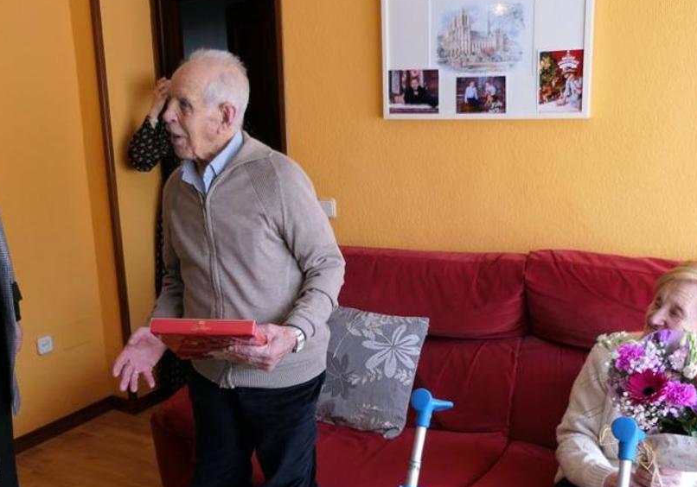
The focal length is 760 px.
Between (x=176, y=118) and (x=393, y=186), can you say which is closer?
(x=176, y=118)

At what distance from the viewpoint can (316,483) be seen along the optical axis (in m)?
2.06

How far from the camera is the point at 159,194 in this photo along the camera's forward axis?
3.81 m

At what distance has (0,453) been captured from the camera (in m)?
1.88

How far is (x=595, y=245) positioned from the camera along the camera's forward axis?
8.49ft

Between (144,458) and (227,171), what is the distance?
188 cm

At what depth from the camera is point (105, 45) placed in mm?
3475

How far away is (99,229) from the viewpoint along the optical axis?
12.0 feet

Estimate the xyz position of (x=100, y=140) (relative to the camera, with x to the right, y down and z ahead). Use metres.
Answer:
(-1.16, -0.48, 3.53)

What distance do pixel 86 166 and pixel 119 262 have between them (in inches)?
19.1

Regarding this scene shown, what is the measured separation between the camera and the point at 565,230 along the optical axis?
263cm

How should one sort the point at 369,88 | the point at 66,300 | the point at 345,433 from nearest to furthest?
the point at 345,433 → the point at 369,88 → the point at 66,300

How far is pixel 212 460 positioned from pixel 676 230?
1.61m

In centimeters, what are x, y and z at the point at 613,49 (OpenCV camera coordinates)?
(84, -62, 247)

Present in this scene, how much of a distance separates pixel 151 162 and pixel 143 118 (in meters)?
0.28

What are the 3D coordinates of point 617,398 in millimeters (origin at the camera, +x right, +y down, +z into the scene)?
(507, 293, 1432)

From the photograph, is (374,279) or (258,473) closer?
(258,473)

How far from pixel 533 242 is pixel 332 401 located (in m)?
0.90

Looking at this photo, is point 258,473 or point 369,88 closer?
point 258,473

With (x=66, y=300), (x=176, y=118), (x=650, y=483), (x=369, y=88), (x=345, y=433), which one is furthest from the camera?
(x=66, y=300)

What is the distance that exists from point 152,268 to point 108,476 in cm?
111

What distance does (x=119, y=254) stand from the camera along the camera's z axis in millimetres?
3597

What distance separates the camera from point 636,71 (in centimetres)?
244
